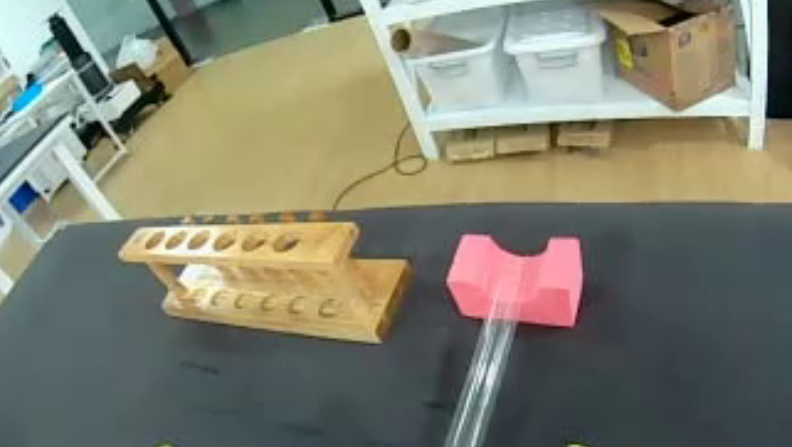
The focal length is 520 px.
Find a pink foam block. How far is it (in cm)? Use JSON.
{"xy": [546, 300], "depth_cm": 30.8}
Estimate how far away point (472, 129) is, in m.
1.782
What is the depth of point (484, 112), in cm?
160.9
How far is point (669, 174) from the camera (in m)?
1.391
